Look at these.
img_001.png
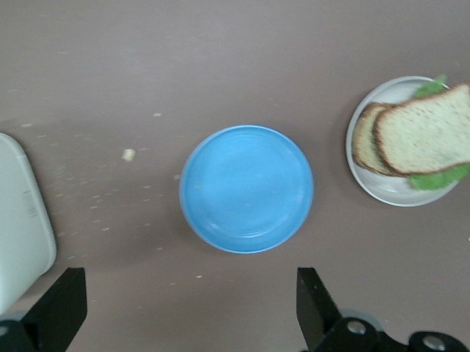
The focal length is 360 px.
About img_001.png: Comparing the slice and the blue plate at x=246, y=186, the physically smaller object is the slice.
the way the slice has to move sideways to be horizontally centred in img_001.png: left.
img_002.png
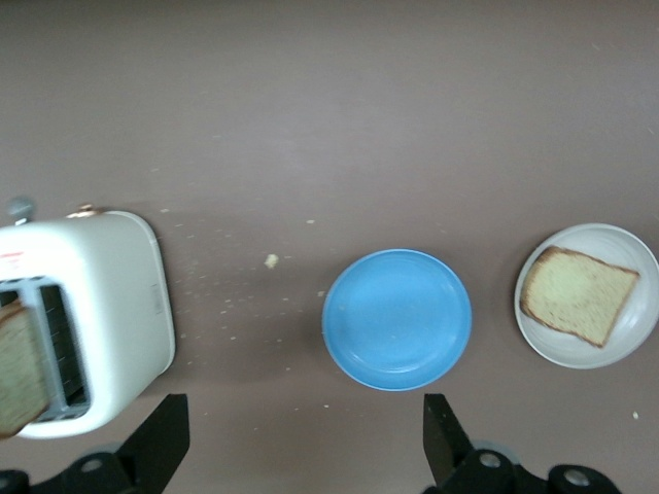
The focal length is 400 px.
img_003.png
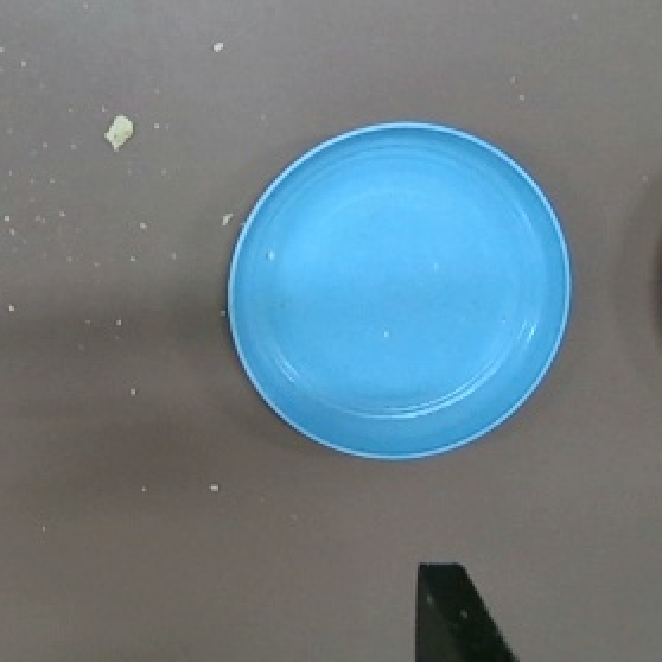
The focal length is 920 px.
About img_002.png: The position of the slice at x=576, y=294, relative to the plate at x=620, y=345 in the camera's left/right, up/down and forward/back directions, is 72 millimetres left, 72 millimetres up and 17 millimetres back.
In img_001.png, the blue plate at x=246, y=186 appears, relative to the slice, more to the left.
